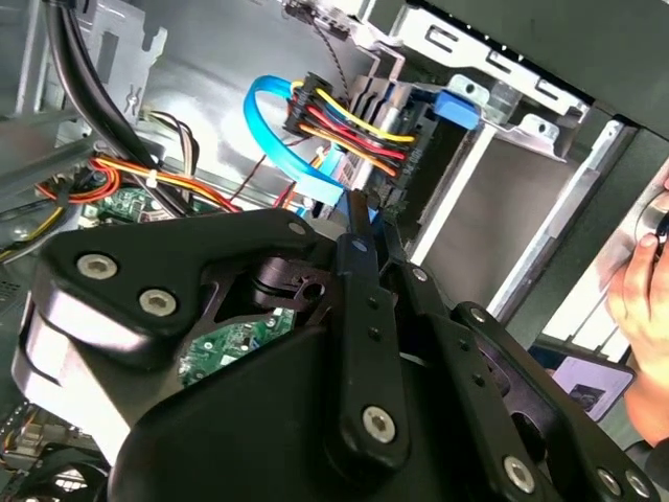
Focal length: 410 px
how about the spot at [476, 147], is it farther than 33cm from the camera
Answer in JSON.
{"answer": false}
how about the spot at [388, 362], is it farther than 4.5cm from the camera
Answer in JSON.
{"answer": true}
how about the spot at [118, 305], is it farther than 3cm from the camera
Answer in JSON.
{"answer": true}
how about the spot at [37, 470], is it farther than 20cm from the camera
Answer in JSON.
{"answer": true}
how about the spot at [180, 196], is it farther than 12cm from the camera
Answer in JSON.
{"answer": true}
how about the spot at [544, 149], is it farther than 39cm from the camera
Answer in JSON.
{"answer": false}
